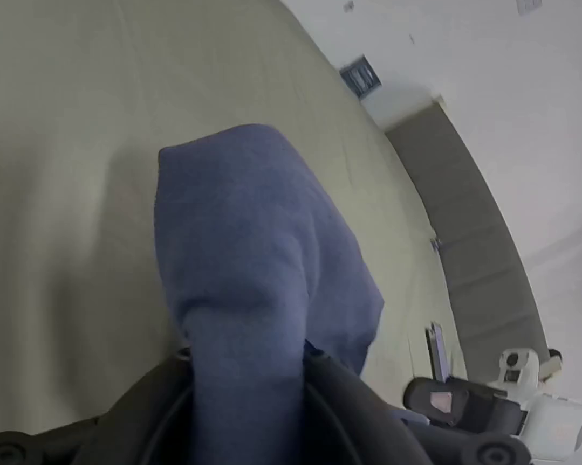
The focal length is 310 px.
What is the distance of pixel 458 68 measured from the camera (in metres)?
1.151

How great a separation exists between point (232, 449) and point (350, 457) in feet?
0.115

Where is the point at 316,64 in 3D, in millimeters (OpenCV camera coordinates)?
(70, -395, 652)

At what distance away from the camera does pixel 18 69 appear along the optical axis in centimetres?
8.6

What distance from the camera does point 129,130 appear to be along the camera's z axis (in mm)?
141

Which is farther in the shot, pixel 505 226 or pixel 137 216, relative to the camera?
pixel 505 226

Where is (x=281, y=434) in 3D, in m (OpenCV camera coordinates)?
(-0.001, 0.057, 0.075)

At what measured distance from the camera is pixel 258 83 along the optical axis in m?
0.307

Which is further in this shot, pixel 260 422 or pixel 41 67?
pixel 41 67

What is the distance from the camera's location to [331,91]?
0.640 m

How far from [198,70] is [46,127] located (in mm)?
148

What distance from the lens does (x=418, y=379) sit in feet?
0.769

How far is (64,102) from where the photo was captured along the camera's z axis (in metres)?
0.108

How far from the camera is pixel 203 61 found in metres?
0.227

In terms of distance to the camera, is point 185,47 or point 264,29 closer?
point 185,47

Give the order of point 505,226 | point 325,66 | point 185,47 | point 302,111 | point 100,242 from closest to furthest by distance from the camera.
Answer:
point 100,242, point 185,47, point 302,111, point 325,66, point 505,226

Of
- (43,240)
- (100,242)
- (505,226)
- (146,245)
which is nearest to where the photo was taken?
(43,240)

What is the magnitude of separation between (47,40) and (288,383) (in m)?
0.189

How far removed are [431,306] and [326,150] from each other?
21.70 inches

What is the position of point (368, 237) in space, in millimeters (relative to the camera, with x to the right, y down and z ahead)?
(115, 9, 448)

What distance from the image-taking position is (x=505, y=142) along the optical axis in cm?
162.4

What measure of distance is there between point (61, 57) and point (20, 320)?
130 millimetres

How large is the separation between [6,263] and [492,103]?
6.154ft
